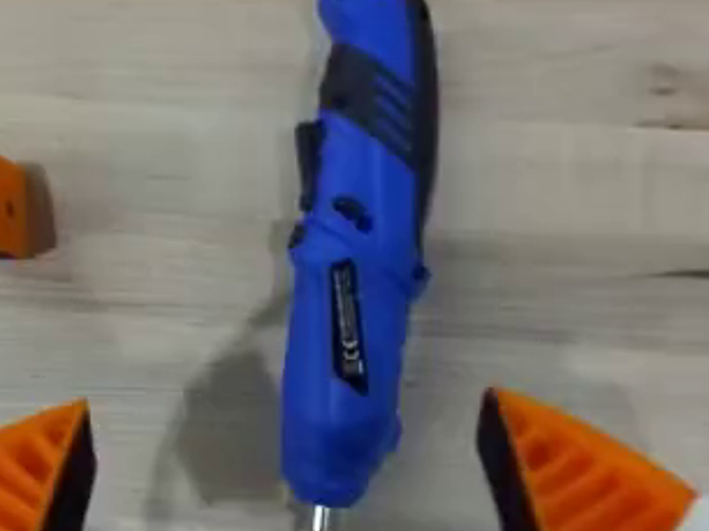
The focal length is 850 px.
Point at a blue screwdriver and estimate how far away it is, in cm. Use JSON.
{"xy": [367, 147], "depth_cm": 32.2}
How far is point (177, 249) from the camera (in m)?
0.366
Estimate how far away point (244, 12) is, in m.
0.359
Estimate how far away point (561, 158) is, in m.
0.355
